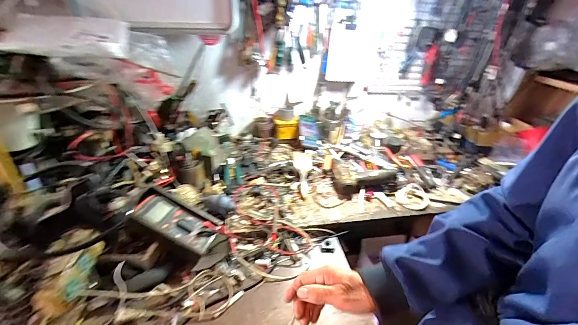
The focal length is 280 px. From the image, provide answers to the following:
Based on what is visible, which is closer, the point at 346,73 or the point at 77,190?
the point at 77,190

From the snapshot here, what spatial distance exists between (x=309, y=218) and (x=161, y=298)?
0.41 meters

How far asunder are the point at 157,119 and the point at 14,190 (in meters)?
0.56

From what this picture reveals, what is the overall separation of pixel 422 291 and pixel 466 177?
752 millimetres

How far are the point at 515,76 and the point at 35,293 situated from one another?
1814mm

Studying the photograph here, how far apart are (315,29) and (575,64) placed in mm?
981

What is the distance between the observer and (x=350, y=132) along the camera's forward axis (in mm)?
1257

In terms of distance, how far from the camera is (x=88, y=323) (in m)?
0.53

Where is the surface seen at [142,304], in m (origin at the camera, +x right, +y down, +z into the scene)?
(-0.292, 0.284, 0.554)

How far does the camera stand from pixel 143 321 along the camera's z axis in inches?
20.70

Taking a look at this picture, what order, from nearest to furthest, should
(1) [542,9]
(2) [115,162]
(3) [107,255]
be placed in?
(3) [107,255], (2) [115,162], (1) [542,9]

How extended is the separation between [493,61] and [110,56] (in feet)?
4.15

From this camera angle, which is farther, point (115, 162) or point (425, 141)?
point (425, 141)

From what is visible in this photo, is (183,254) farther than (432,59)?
No

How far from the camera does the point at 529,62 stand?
43.43 inches

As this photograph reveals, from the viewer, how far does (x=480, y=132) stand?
3.853ft

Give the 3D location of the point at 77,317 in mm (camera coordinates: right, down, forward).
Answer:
(-396, 291, 521)

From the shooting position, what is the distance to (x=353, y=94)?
1275 mm

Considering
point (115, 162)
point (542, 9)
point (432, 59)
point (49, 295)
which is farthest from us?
point (432, 59)

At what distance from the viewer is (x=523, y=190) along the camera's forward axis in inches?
12.65

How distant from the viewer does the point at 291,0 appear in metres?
1.10

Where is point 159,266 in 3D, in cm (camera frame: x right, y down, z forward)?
(-28.9, 23.1, 61.9)

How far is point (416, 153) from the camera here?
1133 millimetres
